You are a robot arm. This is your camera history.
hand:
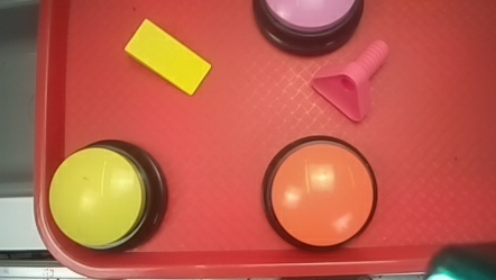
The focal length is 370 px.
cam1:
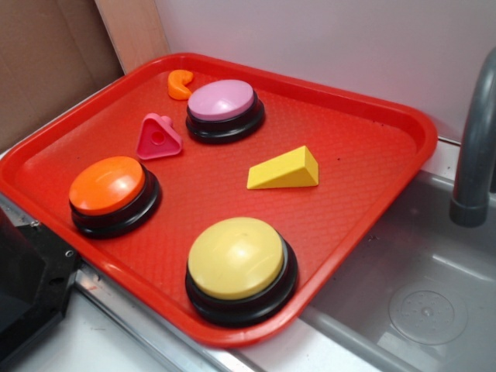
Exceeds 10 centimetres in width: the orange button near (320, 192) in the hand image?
No.
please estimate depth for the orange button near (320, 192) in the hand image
~25.1 centimetres.
